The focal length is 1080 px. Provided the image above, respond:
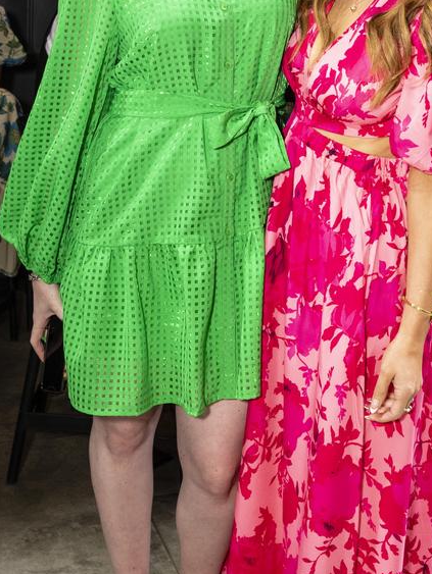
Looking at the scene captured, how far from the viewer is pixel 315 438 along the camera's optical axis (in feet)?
5.48

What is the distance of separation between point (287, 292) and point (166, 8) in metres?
0.47

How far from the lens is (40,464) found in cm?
293

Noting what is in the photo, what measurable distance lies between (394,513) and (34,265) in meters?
0.69

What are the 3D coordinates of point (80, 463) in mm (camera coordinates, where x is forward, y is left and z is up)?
(2948, 362, -471)

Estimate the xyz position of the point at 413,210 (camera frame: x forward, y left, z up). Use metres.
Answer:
(1.59, -0.29, 0.11)

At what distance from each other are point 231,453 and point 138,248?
1.22ft

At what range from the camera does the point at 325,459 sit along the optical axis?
1.66 m

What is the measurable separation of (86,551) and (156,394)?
2.83 ft

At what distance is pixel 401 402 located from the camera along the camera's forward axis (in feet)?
5.36

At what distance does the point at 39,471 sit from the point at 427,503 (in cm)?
138

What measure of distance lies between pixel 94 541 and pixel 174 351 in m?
0.95

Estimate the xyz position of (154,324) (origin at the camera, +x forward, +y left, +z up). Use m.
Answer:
(1.73, 0.10, -0.06)

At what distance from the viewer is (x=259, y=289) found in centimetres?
172

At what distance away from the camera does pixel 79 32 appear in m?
1.64

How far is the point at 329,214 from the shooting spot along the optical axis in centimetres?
164

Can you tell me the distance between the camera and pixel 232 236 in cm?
172

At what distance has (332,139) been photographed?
5.39ft
